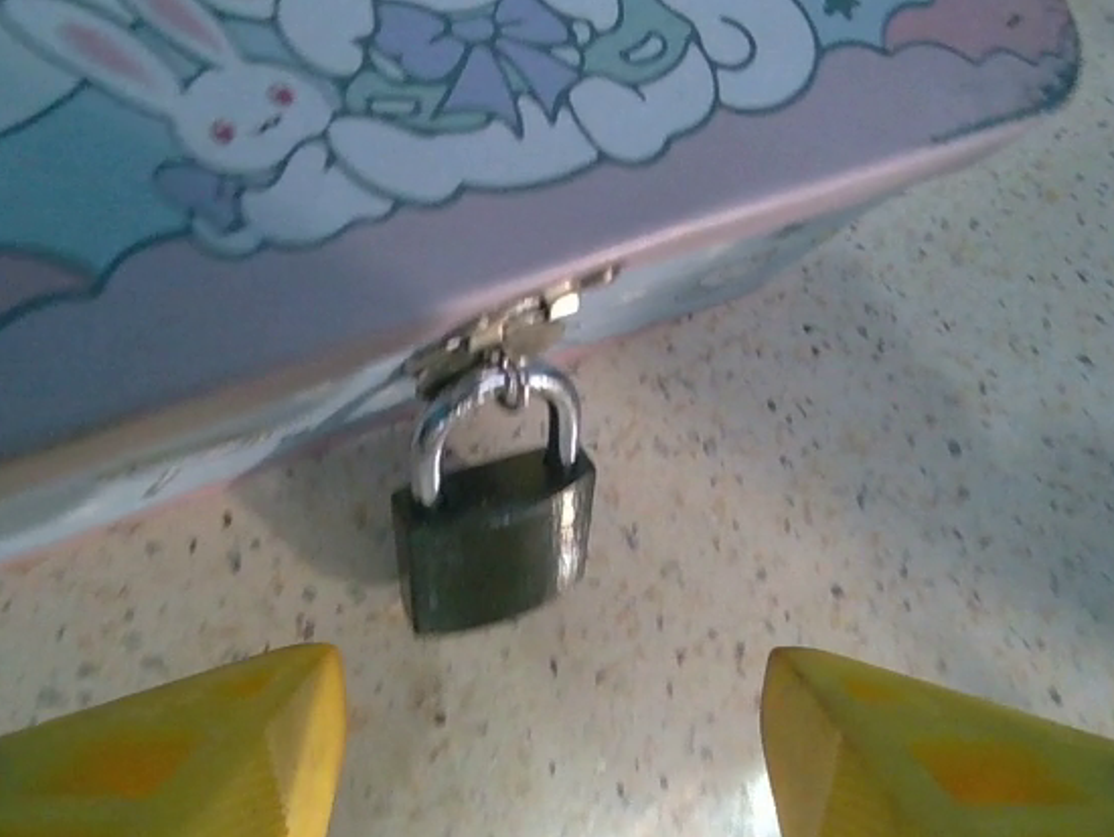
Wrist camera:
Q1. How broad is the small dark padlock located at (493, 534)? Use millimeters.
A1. Something like 31 mm.

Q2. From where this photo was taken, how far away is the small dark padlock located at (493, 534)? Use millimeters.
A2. Estimated at 117 mm.

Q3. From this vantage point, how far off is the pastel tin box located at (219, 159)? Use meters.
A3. About 0.070 m.

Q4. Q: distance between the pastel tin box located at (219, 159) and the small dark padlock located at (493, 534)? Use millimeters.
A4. Around 66 mm.

